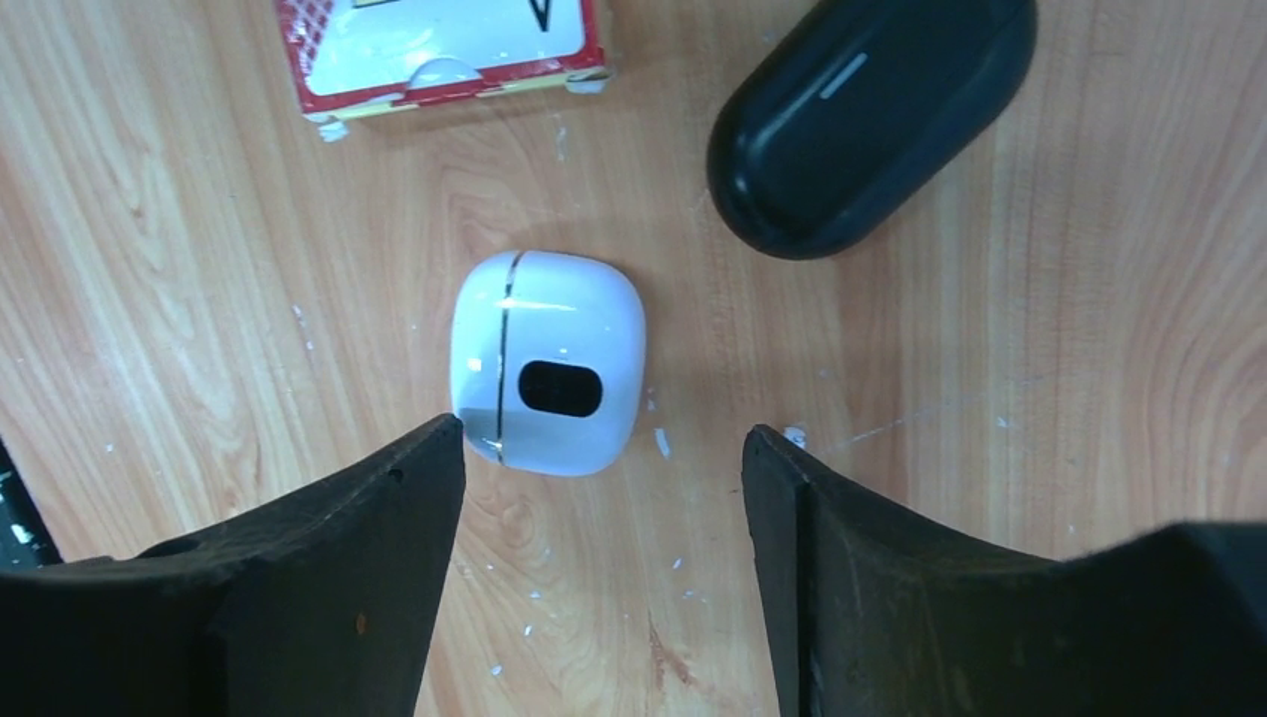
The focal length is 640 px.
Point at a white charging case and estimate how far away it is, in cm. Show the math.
Location: (547, 362)
Edge pixels: (534, 471), (558, 255)
Apparent size = √((558 - 534)² + (471 - 255)²) = 217 px
Actual size ≈ 5.1 cm
Depth = focal length × actual size / apparent size = 640 × 5.1 / 217 = 15.0 cm
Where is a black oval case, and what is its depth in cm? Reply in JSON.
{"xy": [891, 75], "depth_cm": 11.3}
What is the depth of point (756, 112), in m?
0.120
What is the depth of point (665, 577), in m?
0.184
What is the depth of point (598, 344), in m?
0.140
